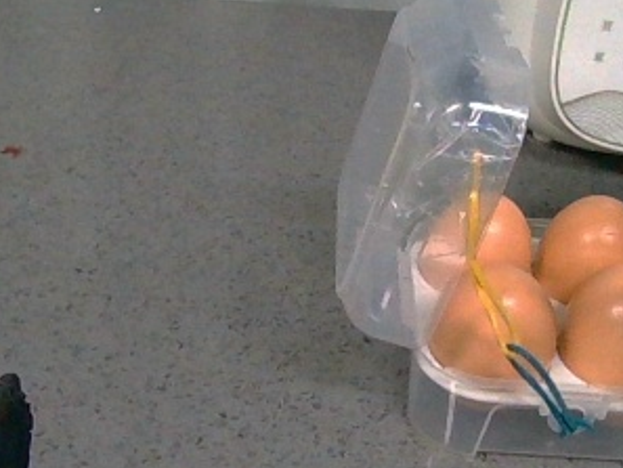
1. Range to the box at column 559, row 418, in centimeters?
Around 26.4 centimeters.
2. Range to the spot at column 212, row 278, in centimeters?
Around 36.7 centimeters.
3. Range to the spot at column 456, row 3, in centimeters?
Around 24.1 centimeters.
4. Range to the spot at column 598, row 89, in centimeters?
Around 43.4 centimeters.
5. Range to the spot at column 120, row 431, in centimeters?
Around 28.7 centimeters.
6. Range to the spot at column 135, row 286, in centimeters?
Around 36.0 centimeters.
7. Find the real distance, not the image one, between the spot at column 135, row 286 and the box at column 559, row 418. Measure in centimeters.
Around 18.5 centimeters.
